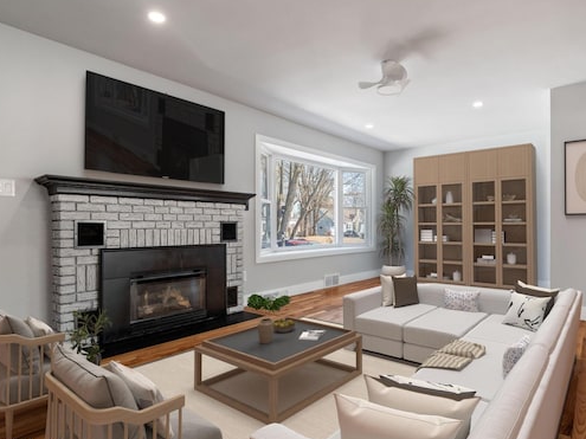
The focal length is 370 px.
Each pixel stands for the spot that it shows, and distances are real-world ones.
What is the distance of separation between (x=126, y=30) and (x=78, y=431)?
3062 mm

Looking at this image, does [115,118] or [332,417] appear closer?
[332,417]

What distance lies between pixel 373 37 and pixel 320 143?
3.23 meters

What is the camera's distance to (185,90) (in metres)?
4.50

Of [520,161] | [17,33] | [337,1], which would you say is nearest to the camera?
[337,1]

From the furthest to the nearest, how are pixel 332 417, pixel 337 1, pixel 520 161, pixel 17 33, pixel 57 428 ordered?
pixel 520 161 > pixel 17 33 > pixel 337 1 > pixel 332 417 > pixel 57 428

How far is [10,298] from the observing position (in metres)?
3.33

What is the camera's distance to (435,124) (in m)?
5.92

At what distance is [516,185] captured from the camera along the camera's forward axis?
18.9 ft

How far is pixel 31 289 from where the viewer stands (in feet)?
11.3

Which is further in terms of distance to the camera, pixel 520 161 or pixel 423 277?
pixel 423 277

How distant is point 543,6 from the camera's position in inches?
104

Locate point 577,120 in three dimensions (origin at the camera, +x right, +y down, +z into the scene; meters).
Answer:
(3.37, -1.18, 4.13)

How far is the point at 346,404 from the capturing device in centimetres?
112

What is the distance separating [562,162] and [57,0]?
5243mm

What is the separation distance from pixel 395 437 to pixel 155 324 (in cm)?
354

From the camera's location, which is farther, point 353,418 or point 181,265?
point 181,265

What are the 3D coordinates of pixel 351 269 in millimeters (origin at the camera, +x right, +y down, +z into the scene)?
(1138, 958, 7112)

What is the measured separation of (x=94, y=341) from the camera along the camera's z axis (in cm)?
327

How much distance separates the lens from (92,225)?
360 centimetres

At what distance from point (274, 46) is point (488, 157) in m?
4.15

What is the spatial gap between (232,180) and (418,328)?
3.10 meters

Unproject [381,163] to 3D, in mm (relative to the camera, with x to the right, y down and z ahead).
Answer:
(1977, -1231, 8058)
